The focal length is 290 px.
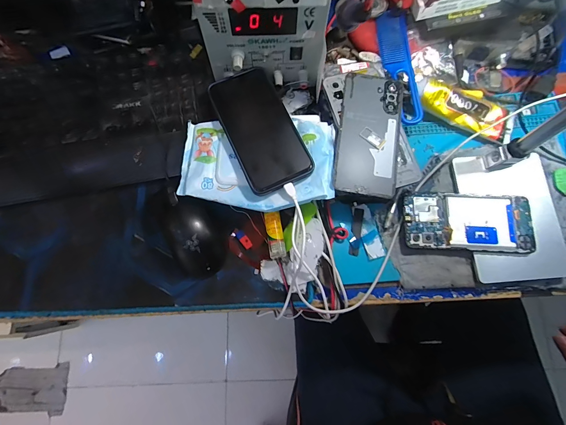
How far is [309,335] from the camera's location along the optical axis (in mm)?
596

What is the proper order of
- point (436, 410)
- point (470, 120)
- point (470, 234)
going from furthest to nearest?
point (436, 410)
point (470, 120)
point (470, 234)

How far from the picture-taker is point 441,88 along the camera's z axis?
0.382 metres

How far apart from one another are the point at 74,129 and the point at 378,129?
38.4 cm

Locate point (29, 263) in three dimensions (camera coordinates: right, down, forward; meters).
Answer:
(-0.318, 0.064, 0.365)

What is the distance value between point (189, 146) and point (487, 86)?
0.433 meters

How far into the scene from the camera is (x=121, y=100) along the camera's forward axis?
1.253ft

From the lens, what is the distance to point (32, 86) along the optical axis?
0.375 m

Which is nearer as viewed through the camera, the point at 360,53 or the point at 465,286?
the point at 465,286

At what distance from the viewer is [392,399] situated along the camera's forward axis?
538 millimetres

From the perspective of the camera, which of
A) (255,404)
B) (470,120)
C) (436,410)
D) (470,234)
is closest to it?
(470,234)

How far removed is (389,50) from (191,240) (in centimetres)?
36.9

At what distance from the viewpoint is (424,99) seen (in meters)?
0.394

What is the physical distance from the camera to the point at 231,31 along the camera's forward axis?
32.5 centimetres

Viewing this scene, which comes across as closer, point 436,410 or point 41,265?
point 41,265

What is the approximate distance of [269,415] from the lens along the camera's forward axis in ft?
3.333

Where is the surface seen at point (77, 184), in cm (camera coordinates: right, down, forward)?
(-26.6, -3.6, 37.7)

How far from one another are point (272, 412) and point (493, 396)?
73.9 cm

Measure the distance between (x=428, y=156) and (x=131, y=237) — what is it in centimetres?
41.2

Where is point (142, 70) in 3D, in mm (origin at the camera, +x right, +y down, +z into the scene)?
(-185, -188, 385)

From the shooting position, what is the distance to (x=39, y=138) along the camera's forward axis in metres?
0.371

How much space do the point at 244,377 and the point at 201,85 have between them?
3.368 ft

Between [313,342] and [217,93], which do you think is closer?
[217,93]
